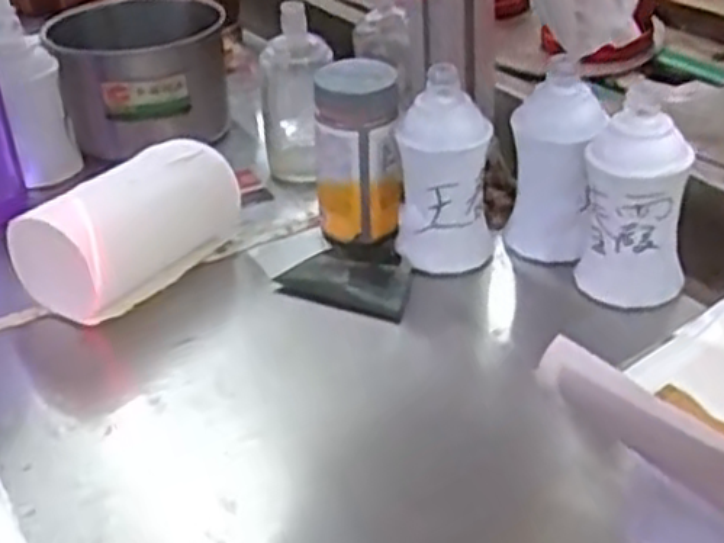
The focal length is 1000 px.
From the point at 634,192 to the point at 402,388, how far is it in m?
0.208

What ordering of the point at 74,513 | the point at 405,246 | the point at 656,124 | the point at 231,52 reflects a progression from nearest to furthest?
the point at 74,513
the point at 656,124
the point at 405,246
the point at 231,52

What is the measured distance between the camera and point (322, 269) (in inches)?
23.89

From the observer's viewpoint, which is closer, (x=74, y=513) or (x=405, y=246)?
(x=74, y=513)

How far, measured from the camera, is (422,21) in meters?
0.668

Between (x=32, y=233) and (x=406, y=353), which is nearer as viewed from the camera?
(x=32, y=233)

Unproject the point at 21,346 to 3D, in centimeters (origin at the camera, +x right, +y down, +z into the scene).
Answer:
(-19.6, 4.3, 56.8)

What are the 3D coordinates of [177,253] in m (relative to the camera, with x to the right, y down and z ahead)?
(-0.114, -0.011, 0.615)

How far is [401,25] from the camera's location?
0.723 m

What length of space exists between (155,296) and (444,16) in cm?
27.2

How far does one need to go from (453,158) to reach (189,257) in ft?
0.578

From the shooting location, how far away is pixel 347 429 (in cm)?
67.2

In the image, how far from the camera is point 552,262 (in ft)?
2.012

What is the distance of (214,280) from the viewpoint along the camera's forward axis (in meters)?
0.620

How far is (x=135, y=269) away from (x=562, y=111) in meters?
0.267

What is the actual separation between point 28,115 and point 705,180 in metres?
0.473

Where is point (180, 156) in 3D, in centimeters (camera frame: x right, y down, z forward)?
(-11.3, -7.2, 61.7)

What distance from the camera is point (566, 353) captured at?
0.339 meters

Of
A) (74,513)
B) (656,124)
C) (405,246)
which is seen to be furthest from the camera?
(405,246)

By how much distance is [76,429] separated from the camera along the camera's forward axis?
51.0 cm

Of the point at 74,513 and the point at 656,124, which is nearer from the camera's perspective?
the point at 74,513

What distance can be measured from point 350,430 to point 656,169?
27.0cm

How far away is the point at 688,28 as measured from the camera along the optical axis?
2.782ft
